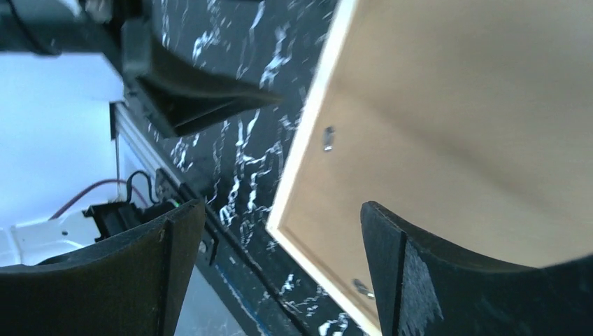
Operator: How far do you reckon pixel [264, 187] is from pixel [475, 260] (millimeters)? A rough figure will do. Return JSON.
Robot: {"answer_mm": 293}
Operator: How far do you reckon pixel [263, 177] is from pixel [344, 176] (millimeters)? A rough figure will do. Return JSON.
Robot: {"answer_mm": 121}
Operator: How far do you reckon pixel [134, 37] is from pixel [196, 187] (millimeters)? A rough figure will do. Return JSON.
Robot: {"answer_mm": 377}
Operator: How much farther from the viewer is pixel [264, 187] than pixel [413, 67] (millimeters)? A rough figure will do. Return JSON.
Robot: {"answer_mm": 148}
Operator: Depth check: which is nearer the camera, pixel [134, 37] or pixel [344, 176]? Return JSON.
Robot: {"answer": "pixel [134, 37]"}
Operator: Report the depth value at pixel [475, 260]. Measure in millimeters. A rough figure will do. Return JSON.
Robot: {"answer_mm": 74}
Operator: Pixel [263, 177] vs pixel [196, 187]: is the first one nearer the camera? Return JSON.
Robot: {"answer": true}
